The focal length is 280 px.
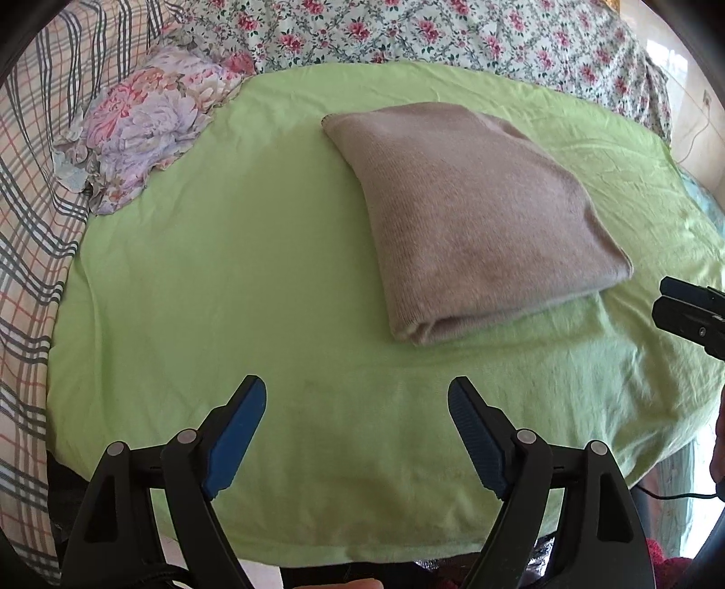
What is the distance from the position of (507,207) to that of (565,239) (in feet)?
0.19

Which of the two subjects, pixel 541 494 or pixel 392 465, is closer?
pixel 541 494

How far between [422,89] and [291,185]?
342mm

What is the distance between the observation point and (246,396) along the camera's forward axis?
9.4 centimetres

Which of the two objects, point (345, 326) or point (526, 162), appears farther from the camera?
point (526, 162)

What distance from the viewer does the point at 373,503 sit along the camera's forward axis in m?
0.12

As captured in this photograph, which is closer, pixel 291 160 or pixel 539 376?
pixel 539 376

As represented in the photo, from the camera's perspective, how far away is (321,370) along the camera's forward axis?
15.9 cm

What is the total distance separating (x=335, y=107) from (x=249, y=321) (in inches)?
14.80

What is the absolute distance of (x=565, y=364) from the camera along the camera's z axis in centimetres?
14.8

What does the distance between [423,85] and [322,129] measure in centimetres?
23.9

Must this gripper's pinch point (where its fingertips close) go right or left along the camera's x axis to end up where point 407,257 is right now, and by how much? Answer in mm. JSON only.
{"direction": "right", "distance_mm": 28}

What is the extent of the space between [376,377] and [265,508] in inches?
4.02

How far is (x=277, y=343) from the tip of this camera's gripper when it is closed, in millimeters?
65

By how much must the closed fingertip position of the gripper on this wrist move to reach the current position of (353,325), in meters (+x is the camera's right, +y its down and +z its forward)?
(-0.002, -0.021, 0.044)

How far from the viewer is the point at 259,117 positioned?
365mm

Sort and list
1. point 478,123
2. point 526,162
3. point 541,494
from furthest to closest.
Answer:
point 478,123 → point 526,162 → point 541,494

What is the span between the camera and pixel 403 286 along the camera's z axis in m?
0.14

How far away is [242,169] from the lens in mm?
293

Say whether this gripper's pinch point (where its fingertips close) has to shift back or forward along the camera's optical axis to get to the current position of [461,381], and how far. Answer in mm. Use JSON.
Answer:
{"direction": "back", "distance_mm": 24}

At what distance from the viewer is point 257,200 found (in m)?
0.25

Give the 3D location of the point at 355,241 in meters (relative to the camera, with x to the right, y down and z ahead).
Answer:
(-0.001, -0.048, 0.214)

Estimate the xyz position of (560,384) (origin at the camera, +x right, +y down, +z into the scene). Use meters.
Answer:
(0.135, 0.054, 0.144)

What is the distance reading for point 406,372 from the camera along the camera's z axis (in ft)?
0.51

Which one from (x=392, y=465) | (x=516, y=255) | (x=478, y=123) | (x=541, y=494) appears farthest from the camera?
(x=478, y=123)

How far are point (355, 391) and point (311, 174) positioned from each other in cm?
22.6

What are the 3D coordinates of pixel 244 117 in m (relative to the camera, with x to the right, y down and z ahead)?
(-0.191, -0.316, 0.370)
